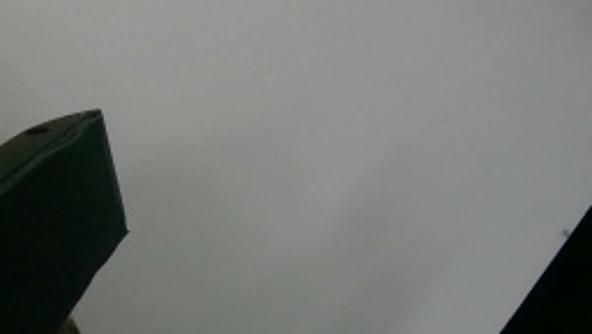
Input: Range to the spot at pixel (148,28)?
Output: around 10.5 in
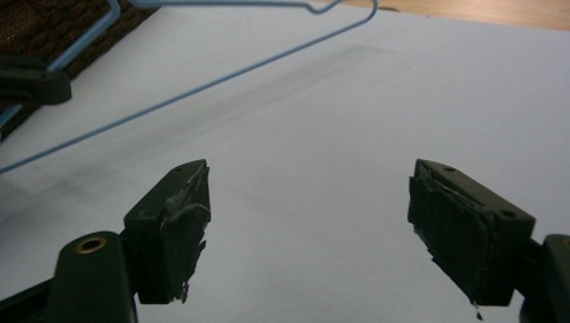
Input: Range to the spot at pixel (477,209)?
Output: around 2.7 in
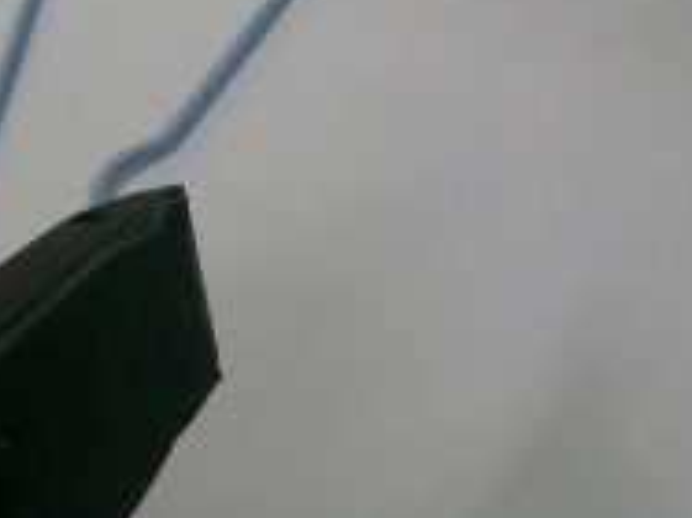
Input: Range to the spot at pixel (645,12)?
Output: around 10.0 in
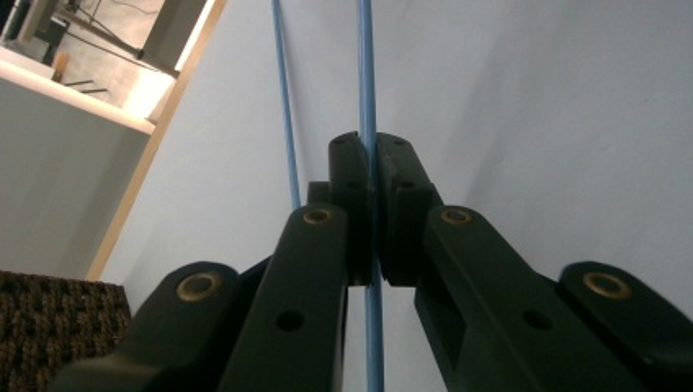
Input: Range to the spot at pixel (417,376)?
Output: around 4.9 in
